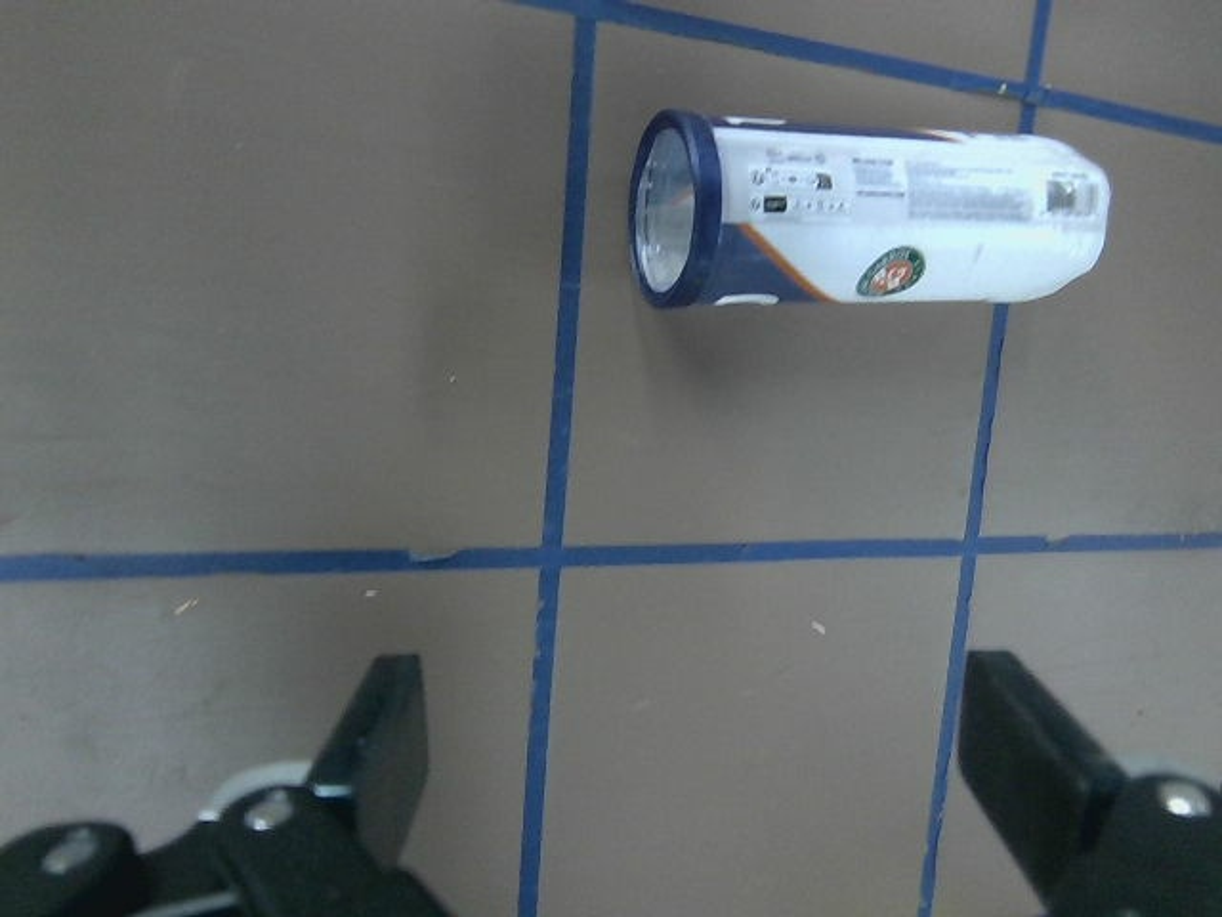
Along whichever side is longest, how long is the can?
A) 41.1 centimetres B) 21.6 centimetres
B
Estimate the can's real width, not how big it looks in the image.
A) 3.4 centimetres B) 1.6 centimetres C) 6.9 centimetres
C
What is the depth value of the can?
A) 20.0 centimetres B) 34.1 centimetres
B
